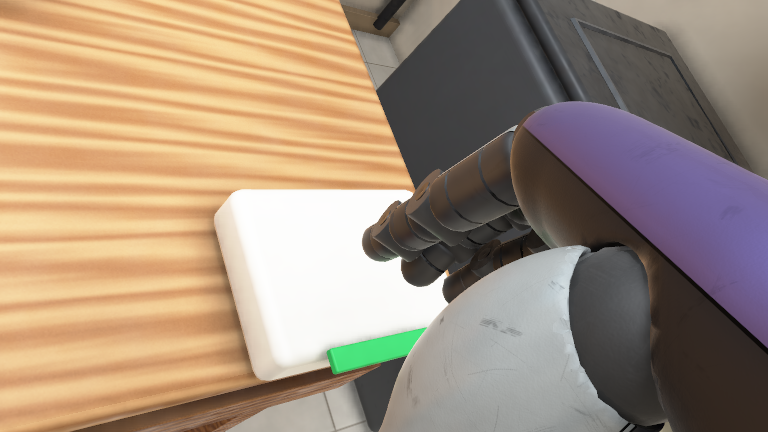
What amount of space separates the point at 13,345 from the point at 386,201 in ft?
1.121

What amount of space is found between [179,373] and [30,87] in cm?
27.0

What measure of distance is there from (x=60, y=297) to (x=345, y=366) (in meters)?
0.217

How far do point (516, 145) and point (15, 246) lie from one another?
0.388 meters

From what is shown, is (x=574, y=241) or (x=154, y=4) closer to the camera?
(x=574, y=241)

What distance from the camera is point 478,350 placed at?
0.429 feet

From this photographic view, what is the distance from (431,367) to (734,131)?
157.2 centimetres

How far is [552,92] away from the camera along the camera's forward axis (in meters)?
1.032

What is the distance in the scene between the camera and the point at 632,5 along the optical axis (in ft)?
5.314

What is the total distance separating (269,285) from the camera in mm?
473

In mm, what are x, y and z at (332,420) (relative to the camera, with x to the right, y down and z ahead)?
(-122, 485, 1395)

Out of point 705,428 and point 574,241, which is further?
point 574,241

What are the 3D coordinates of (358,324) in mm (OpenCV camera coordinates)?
(-22, 93, 506)

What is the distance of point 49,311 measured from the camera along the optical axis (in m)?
0.419

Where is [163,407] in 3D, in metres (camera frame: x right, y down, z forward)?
(-0.170, 0.147, 0.453)

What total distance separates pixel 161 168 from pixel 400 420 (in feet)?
1.455

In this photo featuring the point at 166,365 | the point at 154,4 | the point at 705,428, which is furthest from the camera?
the point at 154,4

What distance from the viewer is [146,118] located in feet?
1.788

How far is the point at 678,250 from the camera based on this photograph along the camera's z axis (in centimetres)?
11.3

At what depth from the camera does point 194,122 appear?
57.6 cm

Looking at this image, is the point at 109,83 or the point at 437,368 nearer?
the point at 437,368

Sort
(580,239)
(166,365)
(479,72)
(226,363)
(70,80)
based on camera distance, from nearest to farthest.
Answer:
(580,239)
(166,365)
(226,363)
(70,80)
(479,72)

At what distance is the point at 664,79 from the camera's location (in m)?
1.324
